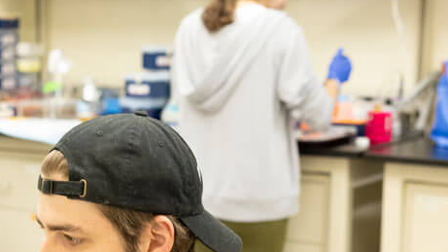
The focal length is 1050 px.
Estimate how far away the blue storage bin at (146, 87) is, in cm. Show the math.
Opposite edges: (123, 85), (170, 86)
Physical size ≈ 17.3 cm
Apparent size = √((170 − 123)² + (86 − 85)²) = 47 px
Distance = focal length × physical size ÷ apparent size = 1050 × 17.3 ÷ 47 = 386.5 cm
